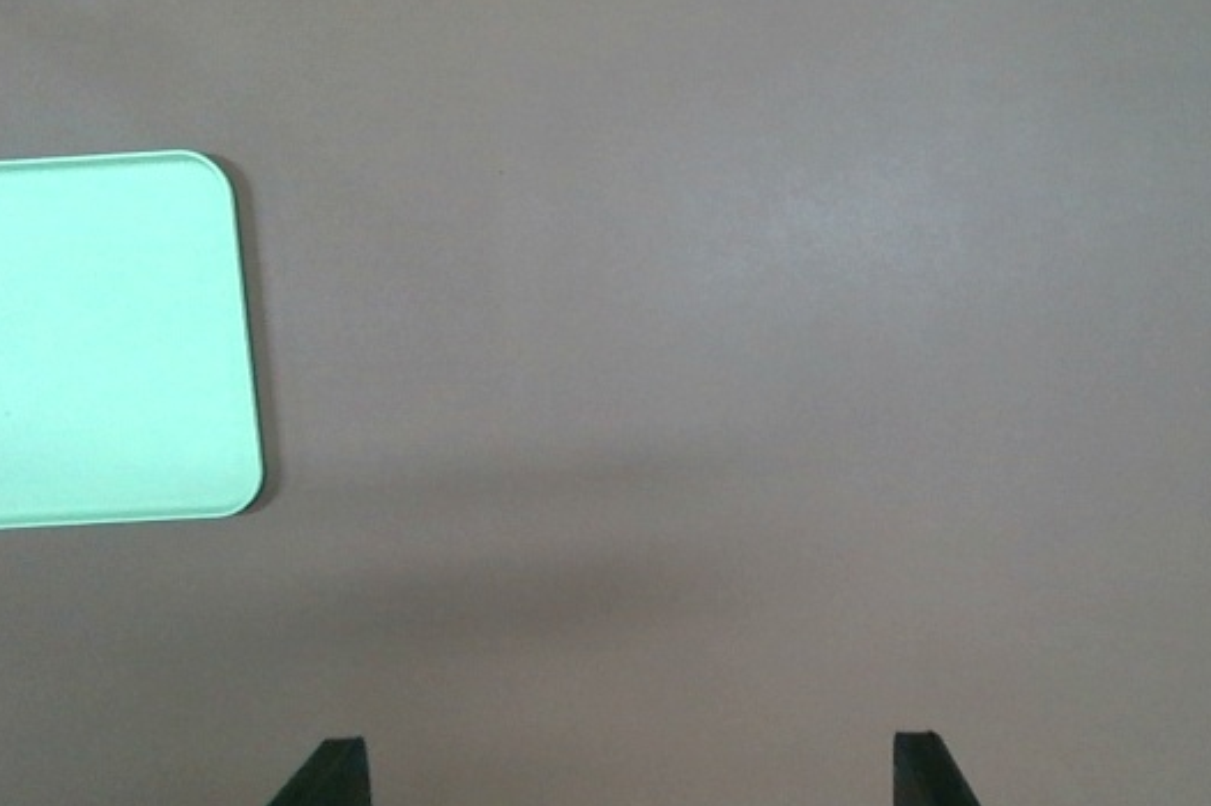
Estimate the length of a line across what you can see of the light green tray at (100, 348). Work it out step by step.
Actual size ≈ 26.7 cm
Opposite edges: (89, 158), (107, 522)
Apparent size = √((107 − 89)² + (522 − 158)²) = 364 px
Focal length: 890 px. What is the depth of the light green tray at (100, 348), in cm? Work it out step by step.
Distance from the camera = focal length × actual size / apparent size = 890 × 26.7 / 364 = 65.3 cm
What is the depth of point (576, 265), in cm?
64.3
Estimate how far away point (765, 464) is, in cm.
65.7
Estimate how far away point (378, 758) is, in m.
0.690
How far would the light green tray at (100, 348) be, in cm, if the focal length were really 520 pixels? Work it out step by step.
Distance from the camera = focal length × actual size / apparent size = 520 × 26.7 / 364 = 38.1 cm
